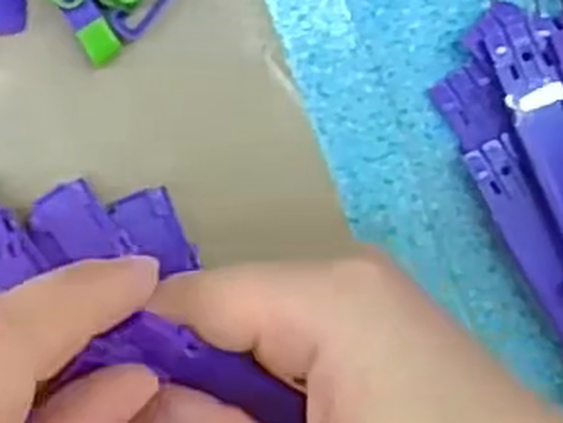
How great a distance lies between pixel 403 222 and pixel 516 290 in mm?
46

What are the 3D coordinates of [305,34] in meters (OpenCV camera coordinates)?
(0.008, -0.058, 0.324)

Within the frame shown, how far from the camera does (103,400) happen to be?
0.709 feet

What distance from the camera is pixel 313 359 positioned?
0.726ft

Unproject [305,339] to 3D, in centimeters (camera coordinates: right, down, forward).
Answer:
(0.5, 2.8, 22.2)

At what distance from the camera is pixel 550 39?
313 mm

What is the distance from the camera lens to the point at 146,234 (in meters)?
0.32

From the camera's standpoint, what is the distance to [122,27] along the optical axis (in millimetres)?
314

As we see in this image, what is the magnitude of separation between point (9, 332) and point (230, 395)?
69 millimetres

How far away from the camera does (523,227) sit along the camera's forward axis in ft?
1.06

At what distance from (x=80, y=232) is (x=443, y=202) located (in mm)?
118

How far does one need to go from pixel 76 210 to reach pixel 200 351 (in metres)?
0.09

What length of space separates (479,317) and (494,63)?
85 millimetres

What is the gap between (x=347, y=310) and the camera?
21.8cm

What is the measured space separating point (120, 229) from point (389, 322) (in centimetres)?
12.4

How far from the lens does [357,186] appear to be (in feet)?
1.08

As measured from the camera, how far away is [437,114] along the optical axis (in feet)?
1.08

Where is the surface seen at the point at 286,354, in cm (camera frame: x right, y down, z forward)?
(0.1, 3.1, 22.5)
